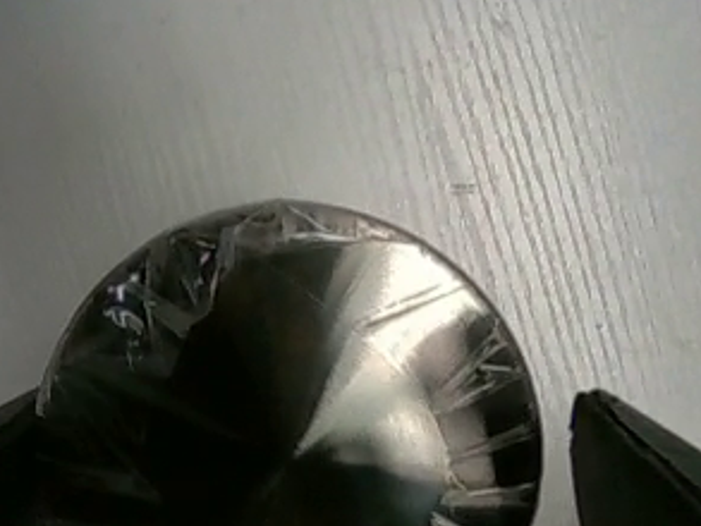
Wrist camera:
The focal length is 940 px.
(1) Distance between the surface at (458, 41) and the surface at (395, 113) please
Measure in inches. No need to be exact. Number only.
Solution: 1
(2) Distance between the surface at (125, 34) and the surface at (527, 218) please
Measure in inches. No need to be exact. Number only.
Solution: 5
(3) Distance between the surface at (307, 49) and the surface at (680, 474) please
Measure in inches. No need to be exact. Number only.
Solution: 8
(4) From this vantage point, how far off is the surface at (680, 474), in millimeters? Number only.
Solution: 104
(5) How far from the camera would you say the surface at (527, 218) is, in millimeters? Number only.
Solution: 276
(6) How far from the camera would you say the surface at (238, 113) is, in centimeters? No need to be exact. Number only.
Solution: 27
